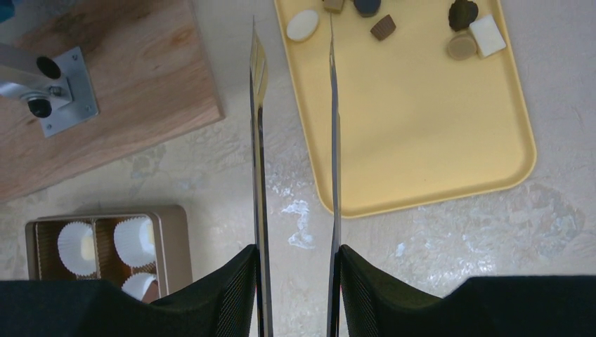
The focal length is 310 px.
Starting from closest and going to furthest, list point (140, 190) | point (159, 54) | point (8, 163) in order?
point (159, 54) < point (140, 190) < point (8, 163)

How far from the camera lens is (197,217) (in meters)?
0.40

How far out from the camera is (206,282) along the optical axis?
9.1 cm

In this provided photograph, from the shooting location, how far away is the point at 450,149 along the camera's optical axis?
12.62 inches

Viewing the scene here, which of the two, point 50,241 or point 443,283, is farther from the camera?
point 50,241

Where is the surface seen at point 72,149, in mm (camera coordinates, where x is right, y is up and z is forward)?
(-325, 32, 425)

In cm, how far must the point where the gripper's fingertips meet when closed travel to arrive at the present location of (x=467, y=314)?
11.0

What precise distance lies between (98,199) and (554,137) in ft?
1.85

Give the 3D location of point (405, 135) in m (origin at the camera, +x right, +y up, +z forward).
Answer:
(0.111, 0.040, 0.331)

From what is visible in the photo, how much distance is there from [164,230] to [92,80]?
0.24m

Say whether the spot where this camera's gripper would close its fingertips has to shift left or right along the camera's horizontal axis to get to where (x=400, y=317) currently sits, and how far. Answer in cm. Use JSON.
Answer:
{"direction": "right", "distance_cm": 2.0}

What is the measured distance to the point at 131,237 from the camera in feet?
1.29

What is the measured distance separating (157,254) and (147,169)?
0.13 meters

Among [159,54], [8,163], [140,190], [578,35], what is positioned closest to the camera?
[578,35]

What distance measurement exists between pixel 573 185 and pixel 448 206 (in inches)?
4.61

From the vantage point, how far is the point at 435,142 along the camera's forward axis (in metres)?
0.32

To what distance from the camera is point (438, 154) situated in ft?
1.06

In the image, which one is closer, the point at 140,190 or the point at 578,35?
the point at 578,35

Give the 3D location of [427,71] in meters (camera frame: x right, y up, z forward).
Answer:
(0.133, 0.108, 0.323)

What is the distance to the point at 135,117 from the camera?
399 millimetres

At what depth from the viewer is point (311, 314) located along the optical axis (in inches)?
14.38

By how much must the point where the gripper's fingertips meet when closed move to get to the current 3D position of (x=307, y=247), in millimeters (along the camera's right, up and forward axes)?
(7, -54, 218)

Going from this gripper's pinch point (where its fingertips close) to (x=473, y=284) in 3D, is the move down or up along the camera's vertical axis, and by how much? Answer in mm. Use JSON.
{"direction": "up", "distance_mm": 21}

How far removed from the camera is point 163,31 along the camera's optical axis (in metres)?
0.39

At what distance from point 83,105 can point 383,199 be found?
41.6 centimetres

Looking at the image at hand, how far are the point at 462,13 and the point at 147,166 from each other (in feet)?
1.36

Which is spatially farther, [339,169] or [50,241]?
[50,241]
